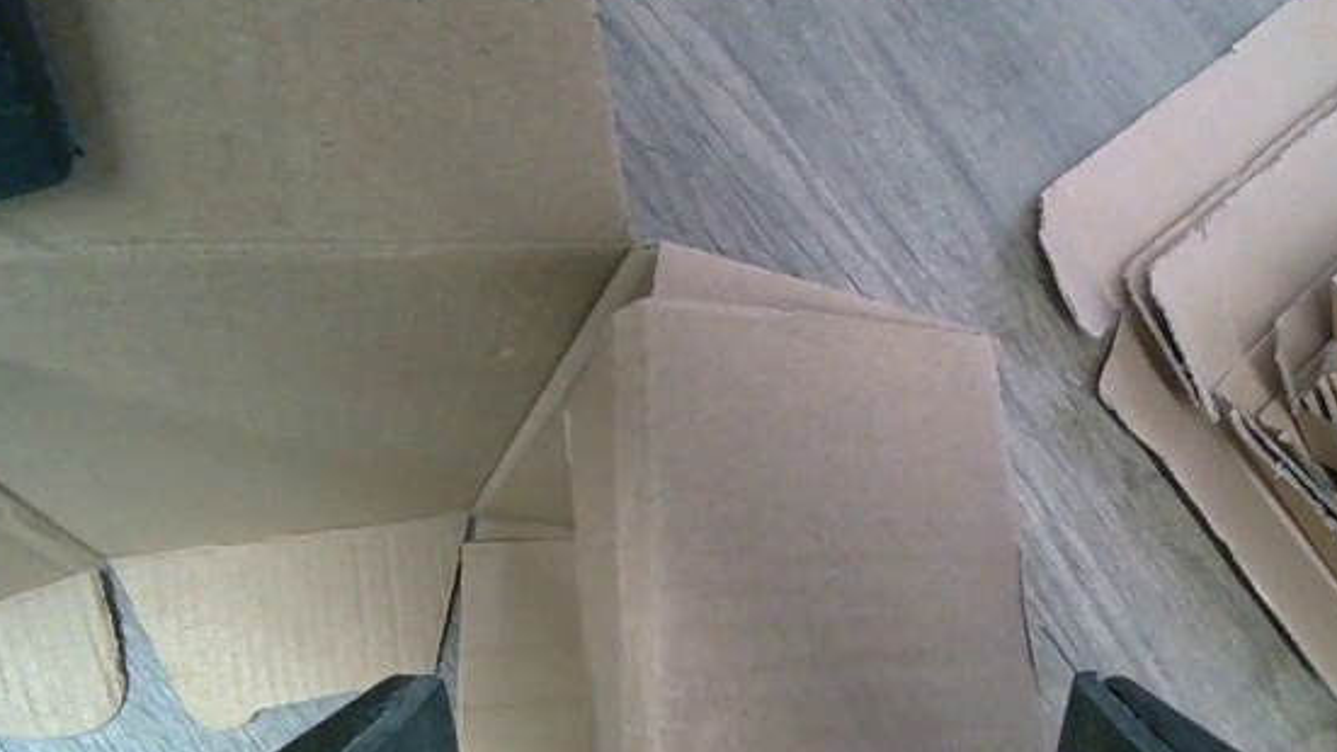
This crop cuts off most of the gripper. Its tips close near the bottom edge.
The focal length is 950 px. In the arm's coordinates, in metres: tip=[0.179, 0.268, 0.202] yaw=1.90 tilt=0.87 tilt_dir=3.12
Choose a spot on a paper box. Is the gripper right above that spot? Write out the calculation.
Paper box: at (287, 348)
Going straight down, the gripper lands at: (747, 732)
Error right in the picture ≈ -0.053 m
Error up in the picture ≈ 0.048 m
Picture right, in the arm's axes = (cos(yaw), sin(yaw)) = (cos(1.90), sin(1.90)) = (-0.323, 0.946)
Picture up, in the arm's axes = (-sin(yaw), cos(yaw)) = (-0.946, -0.323)
Move = error right × picture right + error up × picture up = -0.053 × (-0.323, 0.946) + 0.048 × (-0.946, -0.323) = (-0.028, -0.066) m
New position = tip + move = (0.179, 0.268) + (-0.028, -0.066) = (0.151, 0.202) m
Distance to move = √((-0.028)² + (-0.066)²) = 0.072 m
Lined up (within 0.02 m)? 0.072 ≥ 0.02, so no
